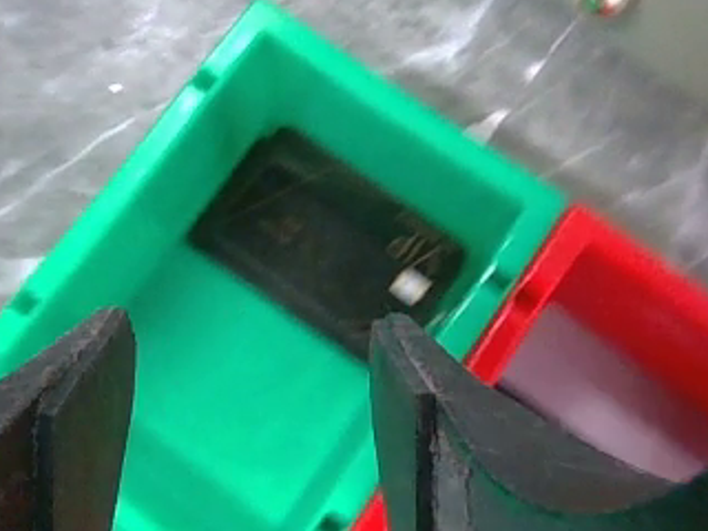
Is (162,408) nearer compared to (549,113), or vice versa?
(162,408)

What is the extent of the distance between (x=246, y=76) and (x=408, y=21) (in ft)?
0.353

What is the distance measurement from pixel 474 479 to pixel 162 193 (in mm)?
225

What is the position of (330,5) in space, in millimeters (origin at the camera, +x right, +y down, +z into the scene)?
(-10, -111, 368)

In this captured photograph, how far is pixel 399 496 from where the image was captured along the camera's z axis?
118mm

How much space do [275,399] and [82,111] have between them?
0.142 meters

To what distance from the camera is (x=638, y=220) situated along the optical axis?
360 millimetres

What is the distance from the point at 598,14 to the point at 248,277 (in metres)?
0.161

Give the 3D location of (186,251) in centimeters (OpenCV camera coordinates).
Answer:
(-6.6, -0.6, 34.1)

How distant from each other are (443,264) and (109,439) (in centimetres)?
22.1

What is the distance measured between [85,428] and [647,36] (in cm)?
28.0

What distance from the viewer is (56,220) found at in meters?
0.341

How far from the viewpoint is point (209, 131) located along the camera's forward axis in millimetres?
290

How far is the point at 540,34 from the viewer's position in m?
0.372

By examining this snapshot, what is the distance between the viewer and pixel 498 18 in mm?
372

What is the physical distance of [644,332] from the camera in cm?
31.0

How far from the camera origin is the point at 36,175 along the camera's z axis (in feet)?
1.129

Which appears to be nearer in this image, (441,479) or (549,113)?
(441,479)

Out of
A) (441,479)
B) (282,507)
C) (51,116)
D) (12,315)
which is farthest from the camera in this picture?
(51,116)

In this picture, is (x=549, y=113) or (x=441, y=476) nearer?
(x=441, y=476)

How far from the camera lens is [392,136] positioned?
0.953ft

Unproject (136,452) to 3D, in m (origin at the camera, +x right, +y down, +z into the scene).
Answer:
(-0.083, 0.070, 0.327)

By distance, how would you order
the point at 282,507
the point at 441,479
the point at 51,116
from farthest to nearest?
the point at 51,116, the point at 282,507, the point at 441,479
